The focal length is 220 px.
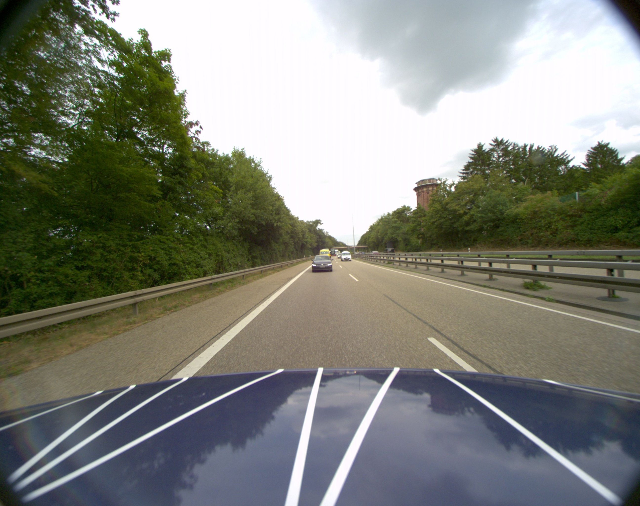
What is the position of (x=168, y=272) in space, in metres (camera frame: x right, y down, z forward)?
(-7.48, 0.82, 11.02)

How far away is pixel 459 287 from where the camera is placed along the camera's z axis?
30.6 feet

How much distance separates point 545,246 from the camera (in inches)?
981

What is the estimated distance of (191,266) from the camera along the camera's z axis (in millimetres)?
12519

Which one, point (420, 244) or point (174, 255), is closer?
point (174, 255)

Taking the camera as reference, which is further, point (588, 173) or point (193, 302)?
point (588, 173)

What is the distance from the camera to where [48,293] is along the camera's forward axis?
21.0ft

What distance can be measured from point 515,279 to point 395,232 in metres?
74.3

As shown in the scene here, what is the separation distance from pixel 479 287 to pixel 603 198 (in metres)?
19.6

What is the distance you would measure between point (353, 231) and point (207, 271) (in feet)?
194

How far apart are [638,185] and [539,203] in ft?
26.5

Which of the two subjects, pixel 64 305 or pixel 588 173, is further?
pixel 588 173

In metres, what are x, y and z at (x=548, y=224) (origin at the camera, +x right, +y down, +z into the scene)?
(25.20, -3.47, 24.98)

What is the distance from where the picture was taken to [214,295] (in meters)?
9.33

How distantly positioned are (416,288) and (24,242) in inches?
491

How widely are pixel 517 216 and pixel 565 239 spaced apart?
6735 mm

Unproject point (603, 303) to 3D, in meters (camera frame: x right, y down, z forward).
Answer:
(7.06, 1.19, 5.62)

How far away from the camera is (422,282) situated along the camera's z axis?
1105 cm

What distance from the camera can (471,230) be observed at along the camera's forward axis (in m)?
37.3

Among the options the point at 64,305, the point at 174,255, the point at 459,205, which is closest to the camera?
the point at 64,305

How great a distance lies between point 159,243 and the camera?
10972 millimetres

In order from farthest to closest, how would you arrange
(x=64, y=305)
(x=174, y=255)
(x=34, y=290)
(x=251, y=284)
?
(x=251, y=284), (x=174, y=255), (x=64, y=305), (x=34, y=290)

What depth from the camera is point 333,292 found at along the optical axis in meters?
9.13
